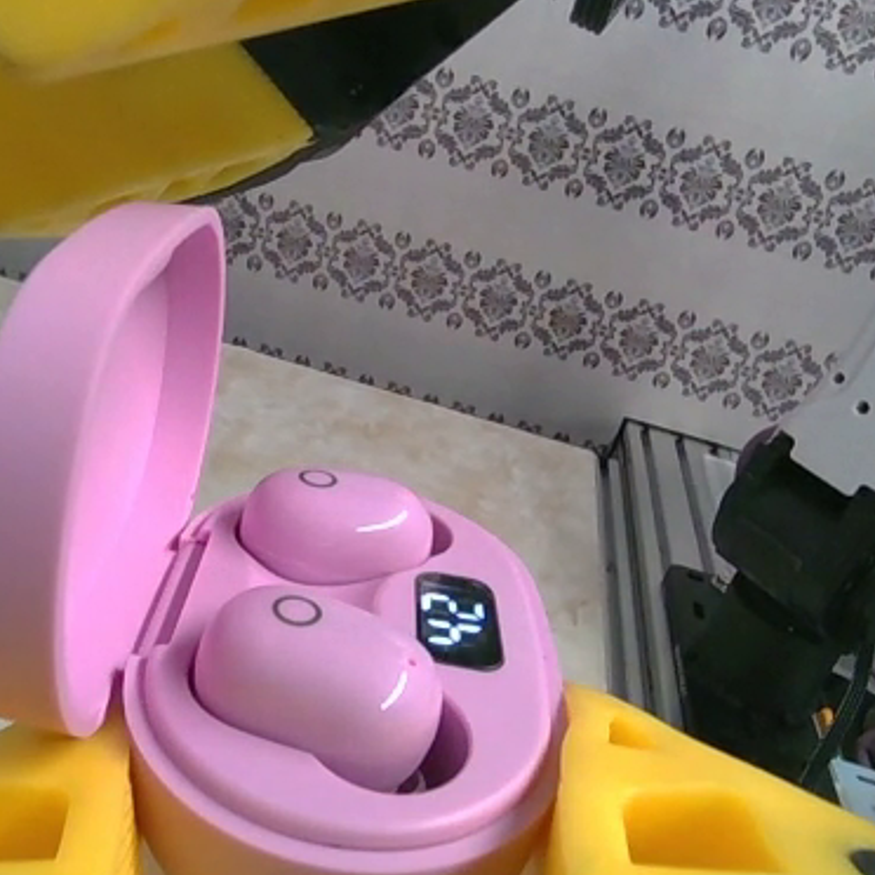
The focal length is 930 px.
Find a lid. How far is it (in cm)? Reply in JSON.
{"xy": [81, 462], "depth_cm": 6.1}
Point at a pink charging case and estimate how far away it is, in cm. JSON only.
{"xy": [92, 579], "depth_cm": 8.5}
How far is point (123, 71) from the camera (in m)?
0.138
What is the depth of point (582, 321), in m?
0.759
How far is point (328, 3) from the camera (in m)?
0.095
